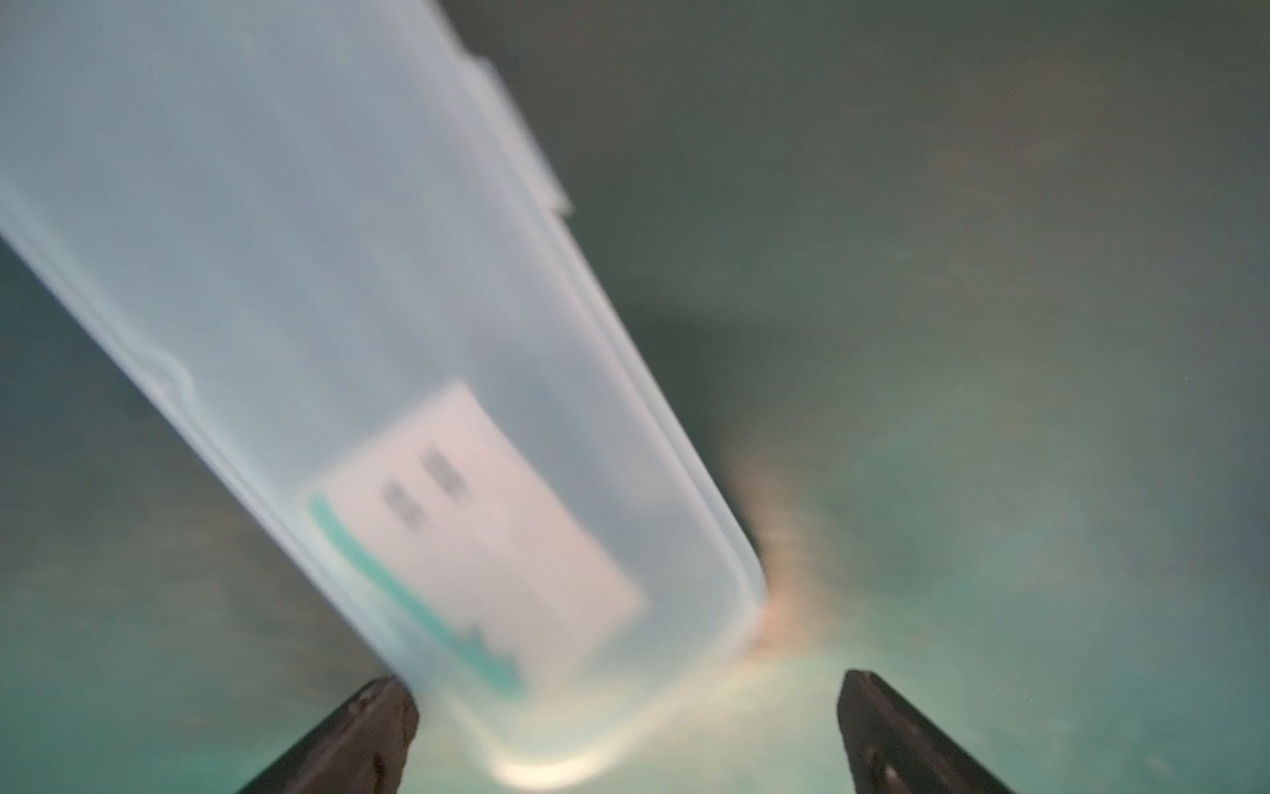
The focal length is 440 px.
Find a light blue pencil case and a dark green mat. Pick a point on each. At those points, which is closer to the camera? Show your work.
Light blue pencil case: at (386, 329), depth ≈ 9.1 cm
Dark green mat: at (995, 343), depth ≈ 11.5 cm
Depths: 9.1 < 11.5
Closer: light blue pencil case
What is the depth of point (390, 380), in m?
0.093
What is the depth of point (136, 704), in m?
0.098
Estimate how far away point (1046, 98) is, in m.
0.106
